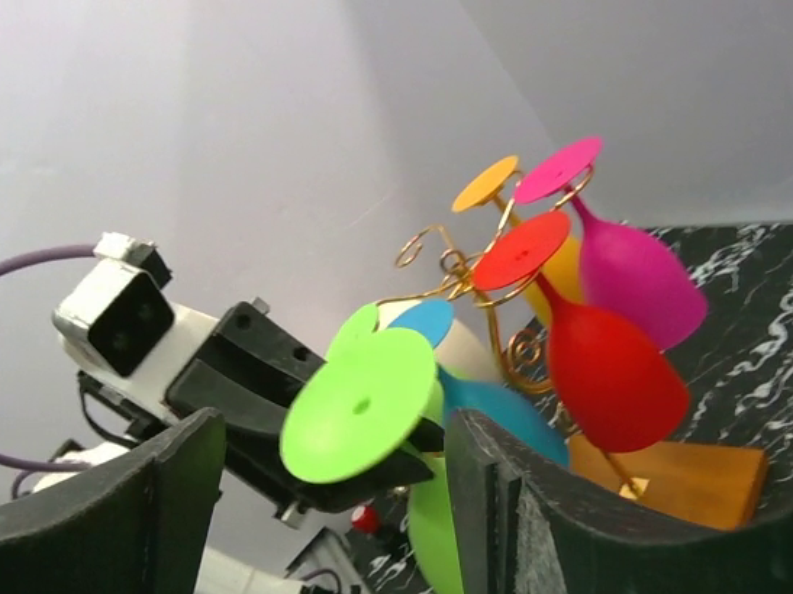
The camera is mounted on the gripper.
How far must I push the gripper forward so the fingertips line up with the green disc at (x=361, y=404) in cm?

4.7 cm

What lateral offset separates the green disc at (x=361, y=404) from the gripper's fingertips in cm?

right 0.8 cm

